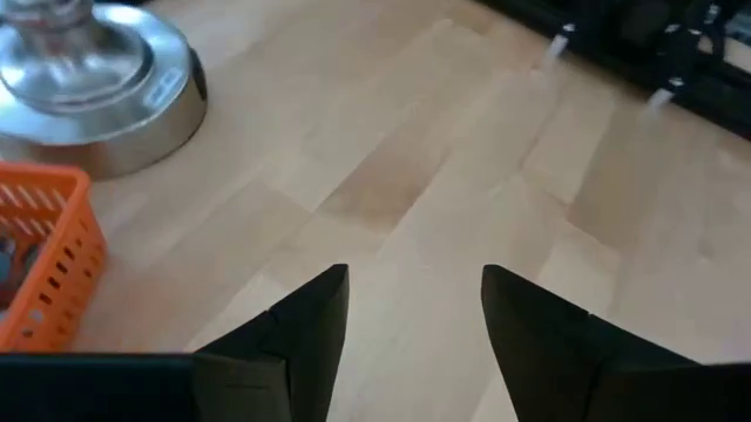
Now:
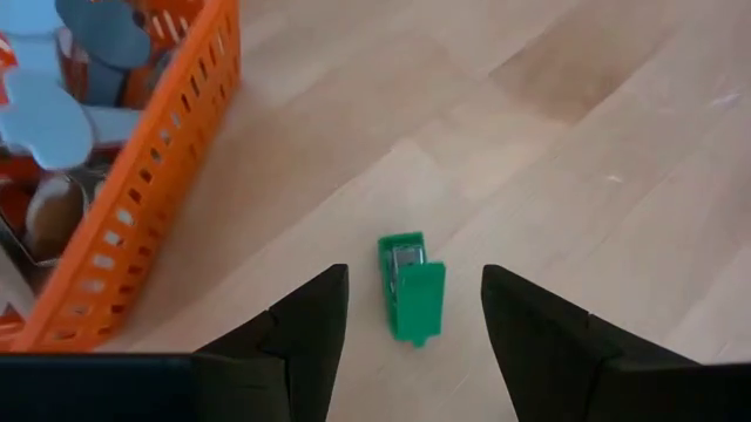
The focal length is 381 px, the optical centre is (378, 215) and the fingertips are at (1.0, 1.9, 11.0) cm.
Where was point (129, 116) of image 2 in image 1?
out of view
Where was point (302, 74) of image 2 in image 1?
[164, 238]
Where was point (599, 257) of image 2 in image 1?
[420, 332]
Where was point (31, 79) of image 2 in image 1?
out of view
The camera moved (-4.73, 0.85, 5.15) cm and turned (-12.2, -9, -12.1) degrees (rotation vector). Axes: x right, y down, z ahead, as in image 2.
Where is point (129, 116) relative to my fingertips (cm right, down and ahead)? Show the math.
In image 1: out of view, so can't triangulate
Depth by eye ≈ 13.2 cm
Right of the camera = (x - centre x) · depth / focal length = (129 - 378) · 13.2 / 381 = -8.6 cm
Down from the camera = (y - centre y) · depth / focal length = (116 - 215) · 13.2 / 381 = -3.4 cm
Offset = (right, down, depth) - fingertips = (-8.6, -3.4, 13.2) - (1.0, 1.9, 11.0) = (-9.6, -5.3, 2.2) cm
If I closed now, would that point be between the fingertips? no
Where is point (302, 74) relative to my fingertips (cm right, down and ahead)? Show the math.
In image 1: (164, 238)
Lens distortion: small
With the camera's turn undone = (164, 238) rotated by (12.2, 9, 12.1) degrees = (241, 121)
Shift in x = 241 - 302 = -61 px
Pixels from centre = 241 - 378 = -137 px
Depth = (focal length · move right - pixels from centre · move ahead) / shift = (381 · (-4.73) - (-137) · 5.15) / (-61) = (-1802.13 - (-705.55)) / (-61) = -1096.58 / (-61) = 18.0 cm
Right of the camera = (x - centre x) · depth / focal length = (302 - 378) · 18.0 / 381 = -3.6 cm
Down from the camera = (y - centre y) · depth / focal length = (74 - 215) · 18.0 / 381 = -6.7 cm
Offset = (right, down, depth) - fingertips = (-3.6, -6.7, 18.0) - (1.0, 1.9, 11.0) = (-4.6, -8.6, 7.0) cm
If I closed now, would that point be between the fingertips? no
